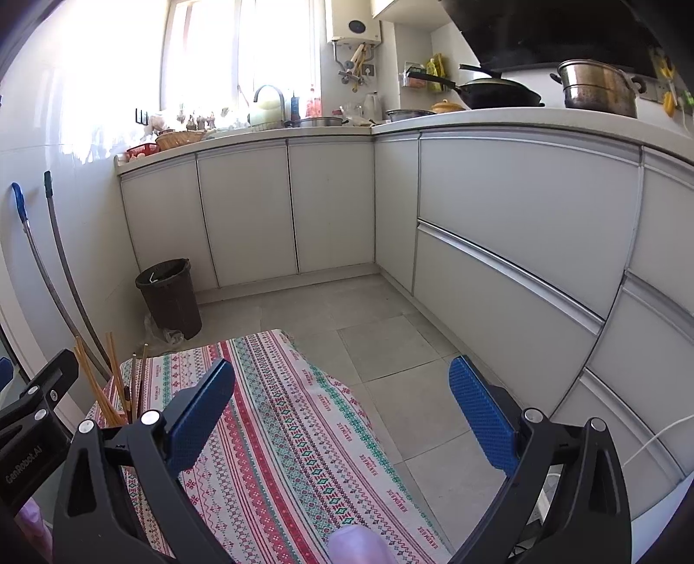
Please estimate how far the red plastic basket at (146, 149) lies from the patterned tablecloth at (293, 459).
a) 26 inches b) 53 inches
b)
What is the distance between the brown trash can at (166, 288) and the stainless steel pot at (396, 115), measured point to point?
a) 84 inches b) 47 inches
b)
